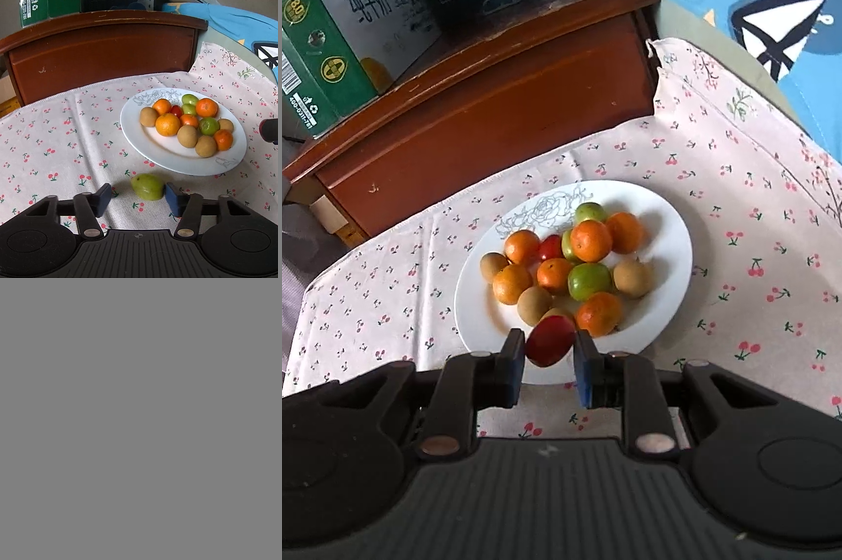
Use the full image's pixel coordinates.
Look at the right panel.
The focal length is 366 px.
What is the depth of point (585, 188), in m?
0.355
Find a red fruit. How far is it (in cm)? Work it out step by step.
Pixel: (551, 341)
Endpoints: (535, 327), (565, 354)
Span in the image = √((565 - 535)² + (354 - 327)²) = 40 px
True span ≈ 1.6 cm
Distance = focal length · true span / span in the image = 366 · 1.6 / 40 = 14.6 cm
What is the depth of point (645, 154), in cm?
37.4
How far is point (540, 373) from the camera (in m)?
0.243
